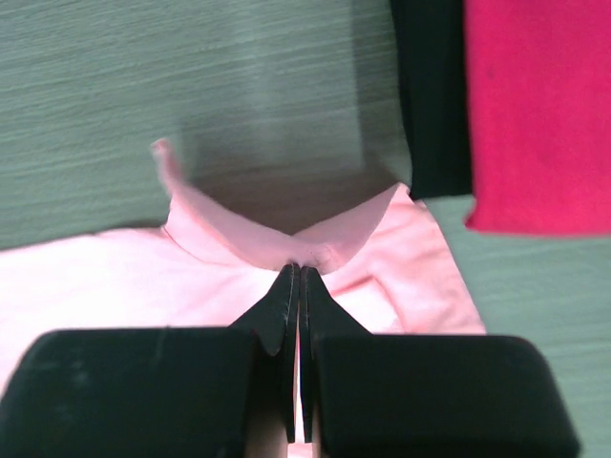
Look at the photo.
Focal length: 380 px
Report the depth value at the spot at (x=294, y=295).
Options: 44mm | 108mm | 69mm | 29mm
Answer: 108mm
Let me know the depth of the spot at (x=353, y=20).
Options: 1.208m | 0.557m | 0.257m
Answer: 0.257m
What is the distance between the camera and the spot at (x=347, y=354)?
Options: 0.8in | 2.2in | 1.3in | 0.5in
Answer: 1.3in
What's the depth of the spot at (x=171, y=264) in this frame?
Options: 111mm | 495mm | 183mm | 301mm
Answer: 301mm
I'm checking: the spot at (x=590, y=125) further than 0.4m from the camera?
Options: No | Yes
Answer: No
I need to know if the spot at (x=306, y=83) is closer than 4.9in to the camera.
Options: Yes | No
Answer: No
